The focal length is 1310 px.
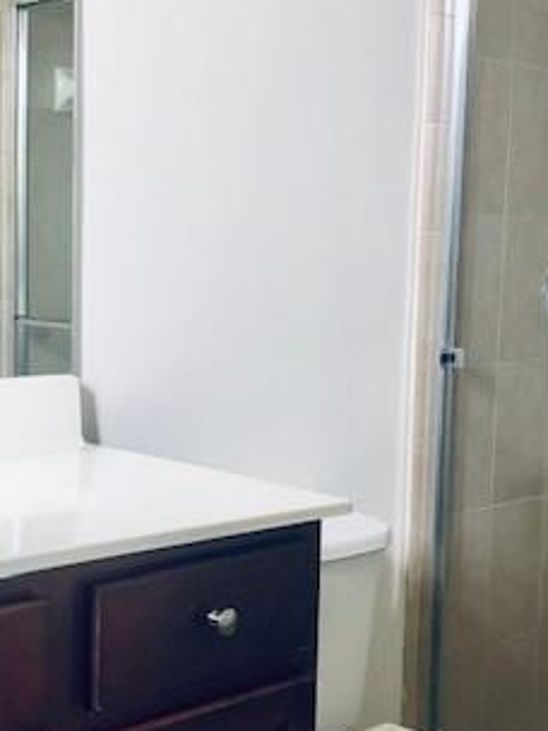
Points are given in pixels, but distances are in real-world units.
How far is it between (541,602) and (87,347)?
132 cm

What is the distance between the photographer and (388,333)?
7.51 ft

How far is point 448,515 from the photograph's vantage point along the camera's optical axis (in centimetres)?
245

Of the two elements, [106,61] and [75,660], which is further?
[106,61]

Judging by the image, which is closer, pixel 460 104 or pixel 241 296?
pixel 241 296

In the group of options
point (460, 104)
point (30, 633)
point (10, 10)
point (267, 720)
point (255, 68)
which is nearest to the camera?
point (30, 633)

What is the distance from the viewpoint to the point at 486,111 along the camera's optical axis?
243 centimetres

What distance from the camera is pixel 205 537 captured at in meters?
1.33

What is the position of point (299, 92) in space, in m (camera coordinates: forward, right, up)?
(2.07, 0.04, 0.43)

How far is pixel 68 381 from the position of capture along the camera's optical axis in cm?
175

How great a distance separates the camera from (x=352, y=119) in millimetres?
2175

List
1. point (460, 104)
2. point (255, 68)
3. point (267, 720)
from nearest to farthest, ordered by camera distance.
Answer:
point (267, 720) < point (255, 68) < point (460, 104)

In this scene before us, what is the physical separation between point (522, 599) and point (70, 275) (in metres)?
1.31

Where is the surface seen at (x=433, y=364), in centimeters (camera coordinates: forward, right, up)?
(238, 29, 0)

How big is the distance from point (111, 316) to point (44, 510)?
0.52m

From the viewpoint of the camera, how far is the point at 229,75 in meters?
1.95

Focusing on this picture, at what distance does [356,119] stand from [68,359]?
2.32ft

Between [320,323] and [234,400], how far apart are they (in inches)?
9.3

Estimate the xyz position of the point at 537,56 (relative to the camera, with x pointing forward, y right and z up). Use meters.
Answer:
(2.53, 0.50, 0.59)

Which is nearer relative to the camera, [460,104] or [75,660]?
[75,660]

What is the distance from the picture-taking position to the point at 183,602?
1.32 metres

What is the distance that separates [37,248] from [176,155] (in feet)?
0.89

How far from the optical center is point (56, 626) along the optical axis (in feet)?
3.98
